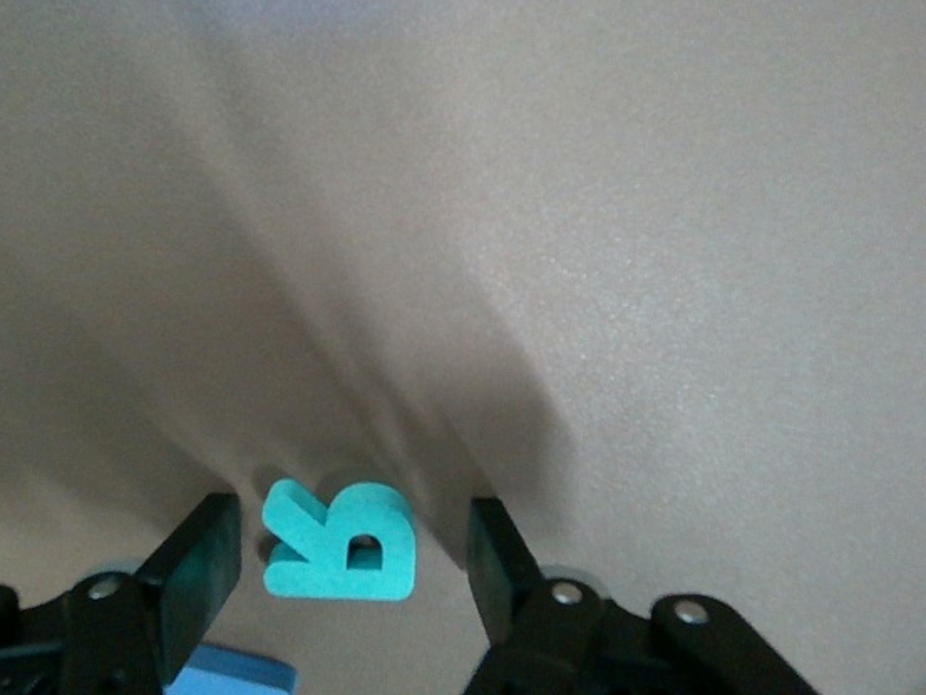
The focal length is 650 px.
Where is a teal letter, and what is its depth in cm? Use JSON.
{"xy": [340, 541], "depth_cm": 14.4}
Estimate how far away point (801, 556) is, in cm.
15.0
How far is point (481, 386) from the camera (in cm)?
14.2
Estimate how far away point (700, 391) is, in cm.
14.1
